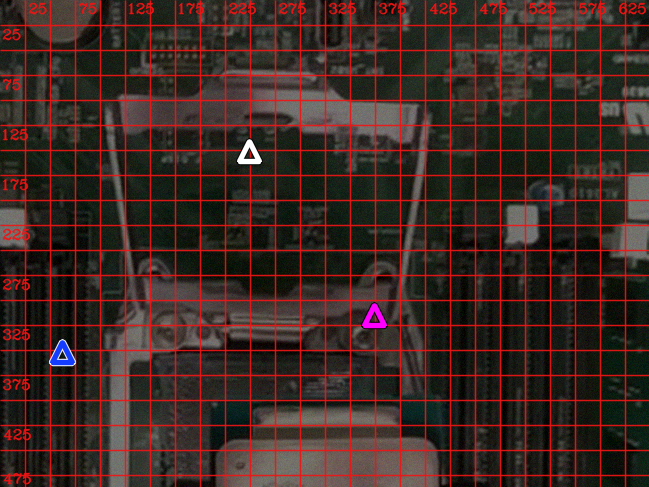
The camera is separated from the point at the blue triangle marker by 19.6 centimetres.
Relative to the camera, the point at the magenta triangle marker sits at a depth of 19.6 centimetres.
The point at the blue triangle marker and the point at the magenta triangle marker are 7.6 centimetres apart.
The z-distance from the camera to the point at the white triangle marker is 19.8 centimetres.
